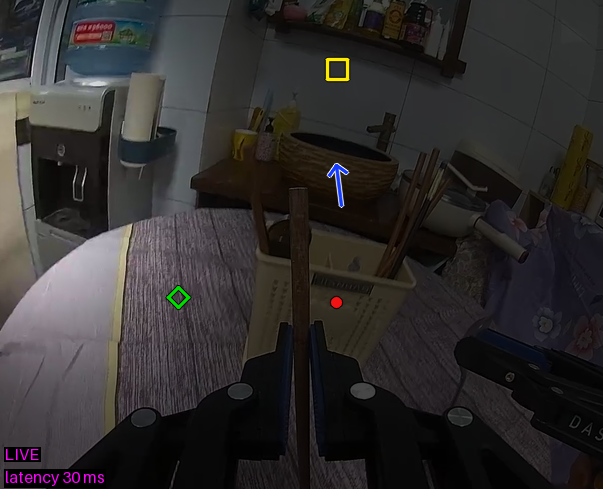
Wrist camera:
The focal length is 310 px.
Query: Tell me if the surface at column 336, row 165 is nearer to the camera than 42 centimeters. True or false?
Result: False.
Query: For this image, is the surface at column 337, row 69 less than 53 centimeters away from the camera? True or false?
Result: False.
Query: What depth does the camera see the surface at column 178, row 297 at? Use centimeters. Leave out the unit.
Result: 39.9
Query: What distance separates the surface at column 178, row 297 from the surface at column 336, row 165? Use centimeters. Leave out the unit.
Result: 56.5
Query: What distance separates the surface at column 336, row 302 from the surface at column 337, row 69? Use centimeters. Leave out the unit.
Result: 108.9
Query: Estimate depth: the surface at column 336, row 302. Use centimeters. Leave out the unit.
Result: 27.0
